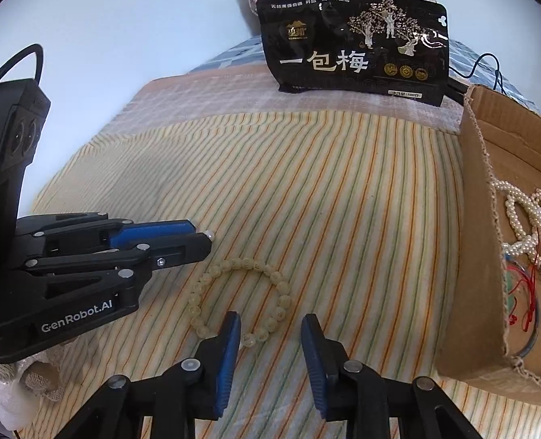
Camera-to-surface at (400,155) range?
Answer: 18.7 centimetres.
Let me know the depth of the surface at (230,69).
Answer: 45.0 centimetres.
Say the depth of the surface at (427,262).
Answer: 12.6 centimetres.
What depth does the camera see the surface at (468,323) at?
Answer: 7.1 centimetres.
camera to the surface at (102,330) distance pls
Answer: 14.3 centimetres.
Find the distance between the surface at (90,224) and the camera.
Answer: 12.5 centimetres.
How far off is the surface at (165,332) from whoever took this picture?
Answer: 13.3 centimetres.
